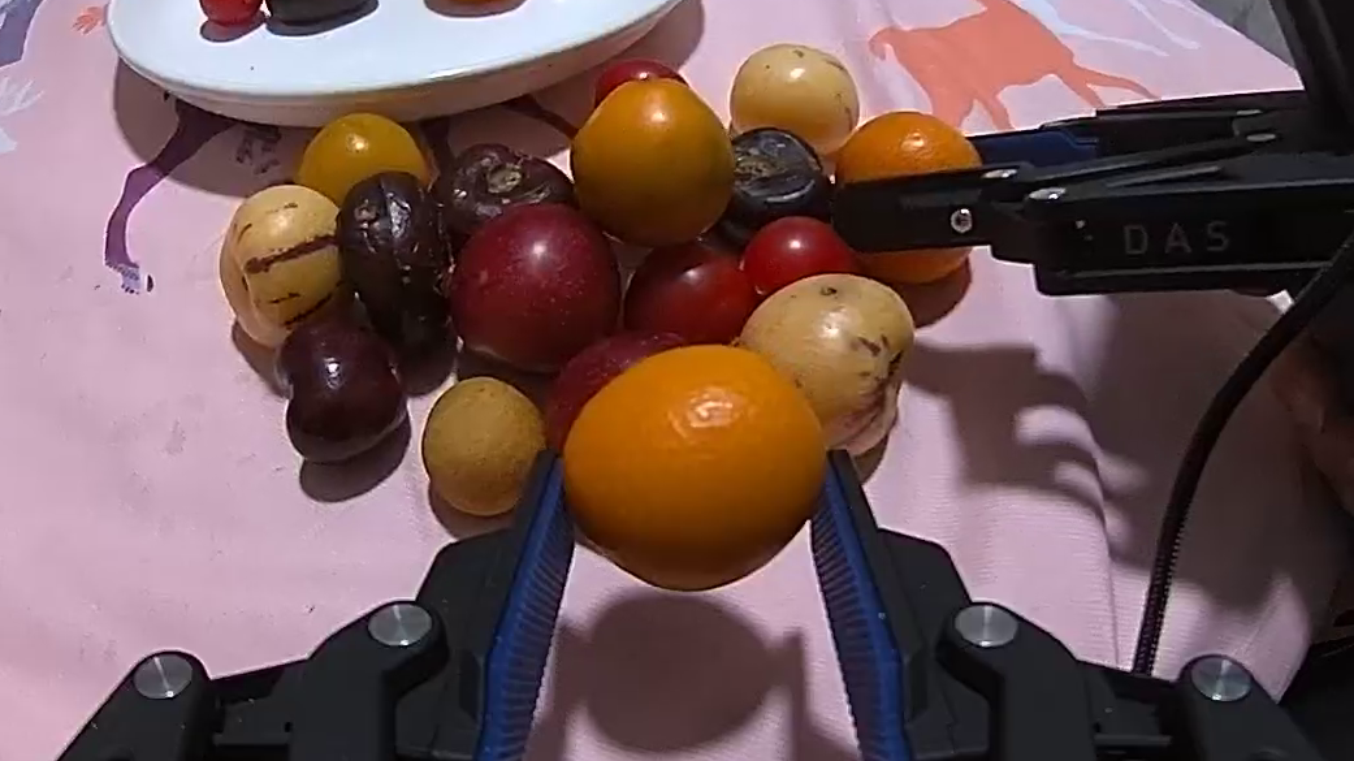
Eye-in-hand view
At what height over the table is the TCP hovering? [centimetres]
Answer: 3.5 centimetres
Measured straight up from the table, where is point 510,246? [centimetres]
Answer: 3.7 centimetres
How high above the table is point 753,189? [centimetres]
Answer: 1.9 centimetres
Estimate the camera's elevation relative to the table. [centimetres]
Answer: 14.8 centimetres
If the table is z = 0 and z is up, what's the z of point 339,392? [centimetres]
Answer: 2.1 centimetres
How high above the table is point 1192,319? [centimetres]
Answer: 0.0 centimetres
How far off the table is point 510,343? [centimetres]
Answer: 2.5 centimetres
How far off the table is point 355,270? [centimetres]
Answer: 3.1 centimetres
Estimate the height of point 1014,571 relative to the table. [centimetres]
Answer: 0.0 centimetres
